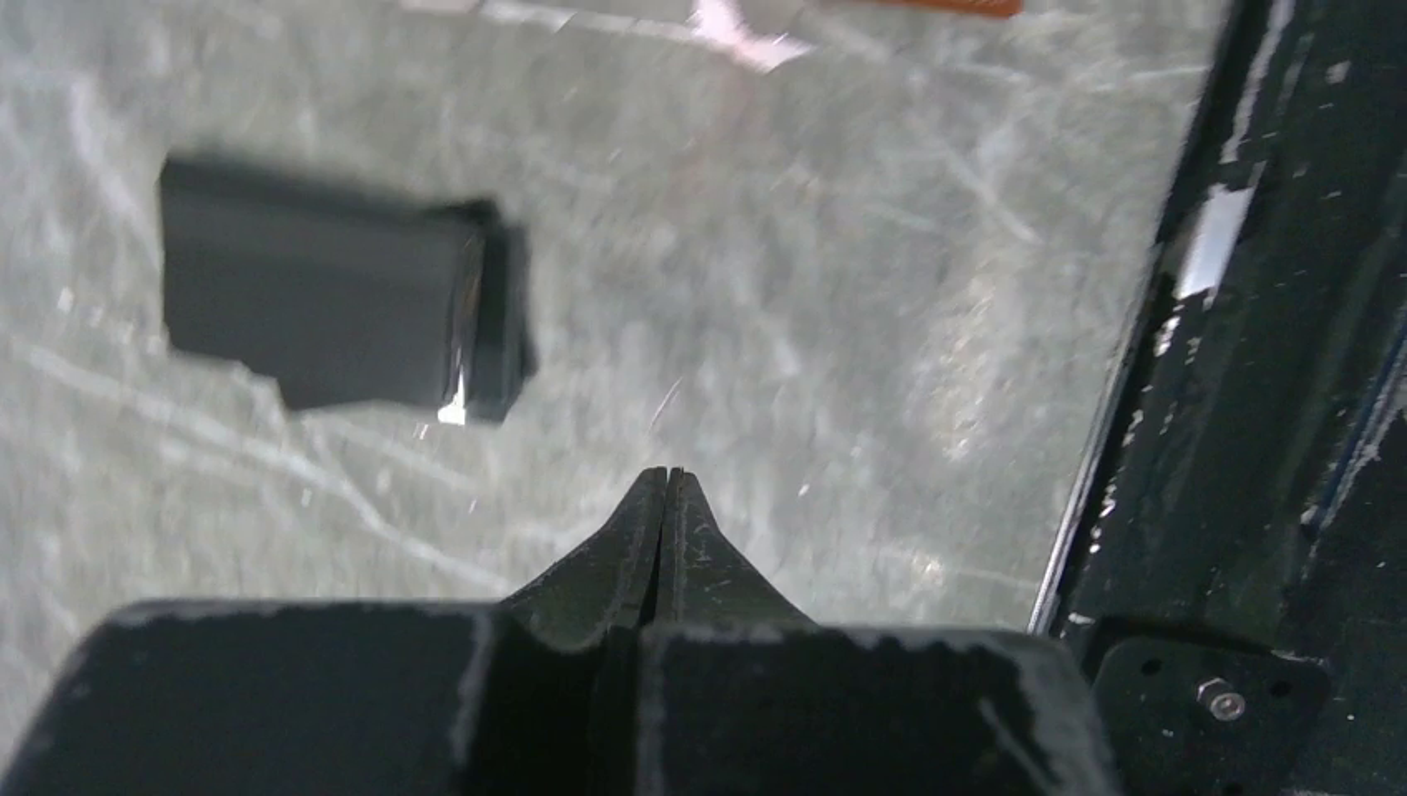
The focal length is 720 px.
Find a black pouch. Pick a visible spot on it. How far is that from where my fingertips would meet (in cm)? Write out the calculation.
Where the fingertips would meet: at (672, 486), depth ≈ 14.9 cm
Black pouch: at (322, 299), depth ≈ 20.6 cm
Forward = object depth - fingertip depth = 20.6 - 14.9 = 5.7 cm
Right of the fingertips ≈ -10.3 cm
Down from the fingertips ≈ -4.7 cm
Distance = sqrt(forward^2 + right^2 + down^2) = sqrt(5.7^2 + (-10.3)^2 + (-4.7)^2) = 12.7 cm
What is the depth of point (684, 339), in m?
0.214
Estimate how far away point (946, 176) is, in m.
0.196
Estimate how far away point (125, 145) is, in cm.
21.0
